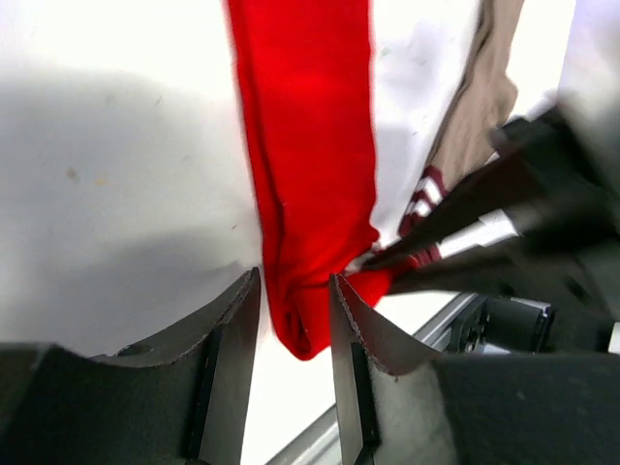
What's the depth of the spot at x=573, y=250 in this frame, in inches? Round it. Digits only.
5
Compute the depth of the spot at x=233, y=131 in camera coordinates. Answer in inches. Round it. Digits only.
6
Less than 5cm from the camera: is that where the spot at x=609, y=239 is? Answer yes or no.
no
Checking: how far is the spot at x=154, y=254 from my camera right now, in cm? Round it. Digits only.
13
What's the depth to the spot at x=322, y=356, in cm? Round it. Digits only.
23
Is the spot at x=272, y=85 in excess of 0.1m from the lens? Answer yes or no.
yes
